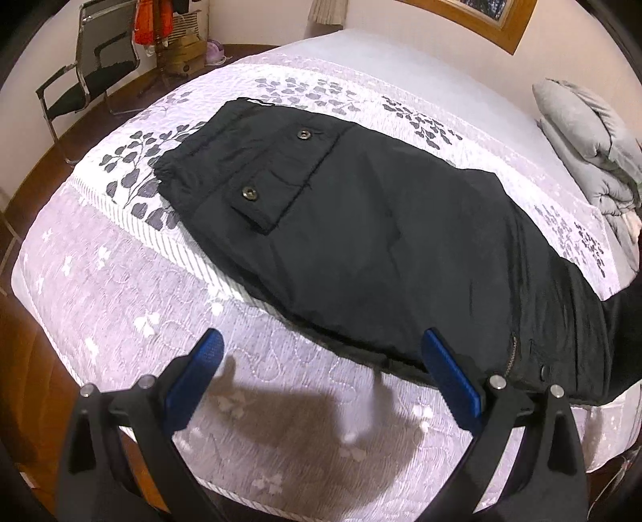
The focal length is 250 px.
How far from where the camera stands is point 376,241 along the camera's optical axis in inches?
6.91

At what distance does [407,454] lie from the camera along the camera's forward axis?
0.447 ft

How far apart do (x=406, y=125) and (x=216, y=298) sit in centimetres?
41.6

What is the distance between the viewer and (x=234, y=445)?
12.2 centimetres

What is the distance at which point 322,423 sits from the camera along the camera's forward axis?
142 millimetres

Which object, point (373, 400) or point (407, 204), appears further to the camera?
point (407, 204)

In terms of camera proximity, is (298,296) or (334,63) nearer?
(298,296)

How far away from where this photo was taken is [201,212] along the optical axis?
15.3cm

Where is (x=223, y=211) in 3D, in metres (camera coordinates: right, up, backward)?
(-0.068, 0.036, -0.155)

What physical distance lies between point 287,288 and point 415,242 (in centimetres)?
10.3

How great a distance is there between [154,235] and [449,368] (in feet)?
0.763

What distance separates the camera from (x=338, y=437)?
0.455 feet

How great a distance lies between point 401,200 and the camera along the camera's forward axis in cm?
19.4

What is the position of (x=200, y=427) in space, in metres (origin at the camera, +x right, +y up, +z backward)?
(-0.082, -0.108, -0.123)

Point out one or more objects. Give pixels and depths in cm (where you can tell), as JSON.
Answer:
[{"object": "black chair", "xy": [92, 76]}, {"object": "lilac patterned cover", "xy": [120, 281], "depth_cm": 15.6}]

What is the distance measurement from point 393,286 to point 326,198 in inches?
3.16

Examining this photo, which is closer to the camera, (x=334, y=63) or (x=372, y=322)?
(x=372, y=322)

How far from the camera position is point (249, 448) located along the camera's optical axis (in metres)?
0.124
